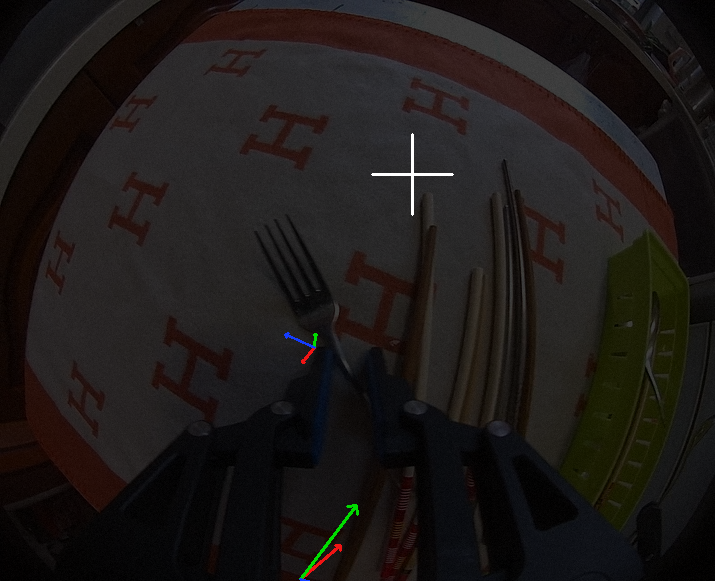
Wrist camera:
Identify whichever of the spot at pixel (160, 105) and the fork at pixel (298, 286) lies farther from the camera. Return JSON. {"answer": "spot at pixel (160, 105)"}
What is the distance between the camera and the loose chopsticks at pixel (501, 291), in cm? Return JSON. {"answer_cm": 13.3}
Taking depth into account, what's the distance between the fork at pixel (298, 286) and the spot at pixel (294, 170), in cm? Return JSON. {"answer_cm": 6.7}
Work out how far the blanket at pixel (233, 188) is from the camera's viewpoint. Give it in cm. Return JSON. {"answer_cm": 14.3}
